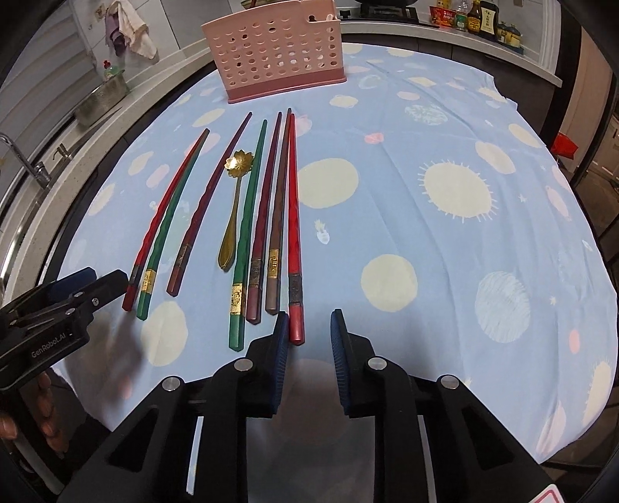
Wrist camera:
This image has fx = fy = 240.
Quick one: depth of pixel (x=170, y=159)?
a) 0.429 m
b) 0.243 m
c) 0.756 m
b) 0.243 m
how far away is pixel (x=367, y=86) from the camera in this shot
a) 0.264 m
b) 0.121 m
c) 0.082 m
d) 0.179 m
a) 0.264 m
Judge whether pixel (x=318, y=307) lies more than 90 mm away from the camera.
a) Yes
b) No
a) Yes
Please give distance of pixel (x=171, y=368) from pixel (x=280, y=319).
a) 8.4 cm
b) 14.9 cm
a) 8.4 cm
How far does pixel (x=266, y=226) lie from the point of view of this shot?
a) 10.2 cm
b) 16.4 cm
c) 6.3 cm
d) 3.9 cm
b) 16.4 cm
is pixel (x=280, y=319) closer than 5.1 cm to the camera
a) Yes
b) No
b) No
